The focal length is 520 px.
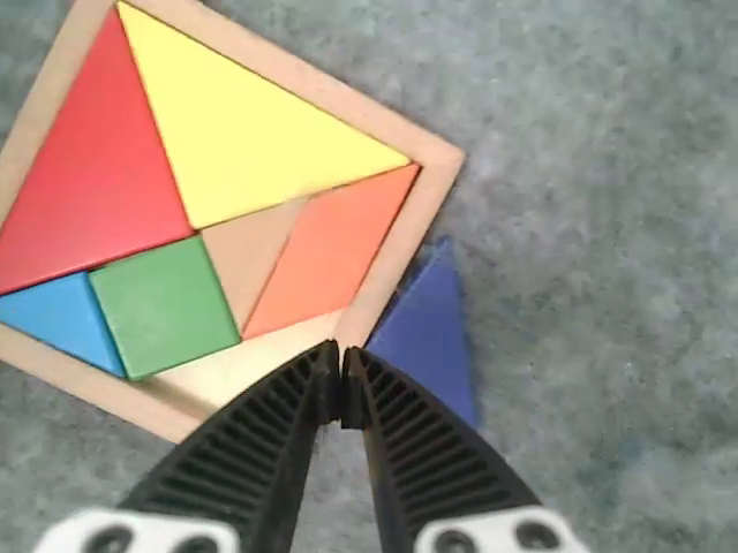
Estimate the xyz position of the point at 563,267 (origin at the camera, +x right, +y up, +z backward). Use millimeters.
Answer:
(60, 3, -170)

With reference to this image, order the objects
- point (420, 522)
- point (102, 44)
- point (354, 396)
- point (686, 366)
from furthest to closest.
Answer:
point (686, 366) → point (102, 44) → point (354, 396) → point (420, 522)

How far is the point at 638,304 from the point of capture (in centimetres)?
17.3

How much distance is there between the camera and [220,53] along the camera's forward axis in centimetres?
15.4

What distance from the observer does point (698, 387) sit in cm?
17.6

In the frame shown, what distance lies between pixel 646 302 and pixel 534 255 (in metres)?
0.041

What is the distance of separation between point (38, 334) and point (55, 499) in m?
0.057

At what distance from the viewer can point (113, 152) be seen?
6.05 inches

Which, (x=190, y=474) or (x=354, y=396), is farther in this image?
(x=354, y=396)

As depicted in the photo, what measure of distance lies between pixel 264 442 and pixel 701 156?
0.531ft

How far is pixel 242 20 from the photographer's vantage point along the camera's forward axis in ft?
0.527

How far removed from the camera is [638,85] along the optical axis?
16.7cm

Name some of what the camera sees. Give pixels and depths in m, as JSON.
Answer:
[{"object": "dark blue triangle", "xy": [429, 333], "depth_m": 0.163}, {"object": "small blue triangle", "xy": [53, 316], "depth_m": 0.156}, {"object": "red triangle", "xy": [99, 186], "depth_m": 0.154}, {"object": "yellow triangle", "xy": [247, 131], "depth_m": 0.155}, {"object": "orange parallelogram", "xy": [334, 248], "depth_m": 0.159}, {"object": "green square", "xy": [165, 307], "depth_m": 0.157}]

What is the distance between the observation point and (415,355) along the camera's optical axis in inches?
6.43

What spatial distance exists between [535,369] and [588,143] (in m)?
0.075

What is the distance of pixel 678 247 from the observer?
0.561ft

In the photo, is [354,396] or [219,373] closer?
[354,396]

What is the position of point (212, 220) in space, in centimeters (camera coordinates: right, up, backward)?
(-5.0, 1.7, -15.6)
